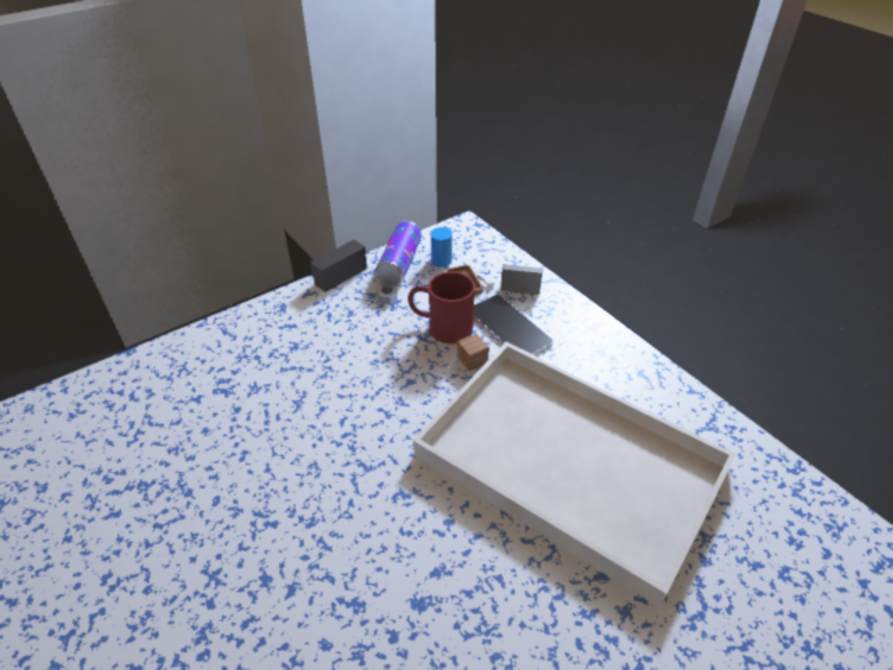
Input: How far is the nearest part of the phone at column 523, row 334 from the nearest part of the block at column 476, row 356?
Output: 4 centimetres
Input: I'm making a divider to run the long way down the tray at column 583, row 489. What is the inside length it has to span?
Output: 34 centimetres
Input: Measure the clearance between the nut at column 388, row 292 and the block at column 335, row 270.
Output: 7 centimetres
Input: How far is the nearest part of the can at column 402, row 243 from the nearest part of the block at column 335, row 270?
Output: 3 centimetres
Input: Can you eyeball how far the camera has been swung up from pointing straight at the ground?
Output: 46°
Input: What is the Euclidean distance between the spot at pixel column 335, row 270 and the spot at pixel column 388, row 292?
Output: 10 centimetres
